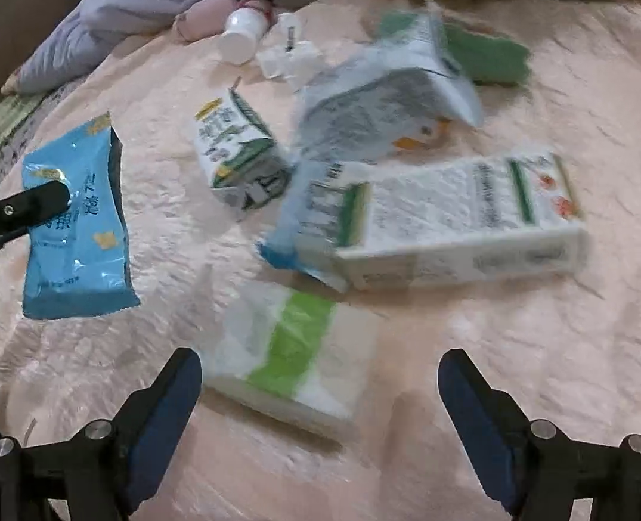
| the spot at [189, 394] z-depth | 0.096 meters |
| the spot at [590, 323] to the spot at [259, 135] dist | 0.196 meters |
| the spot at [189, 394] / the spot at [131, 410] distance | 0.023 meters |
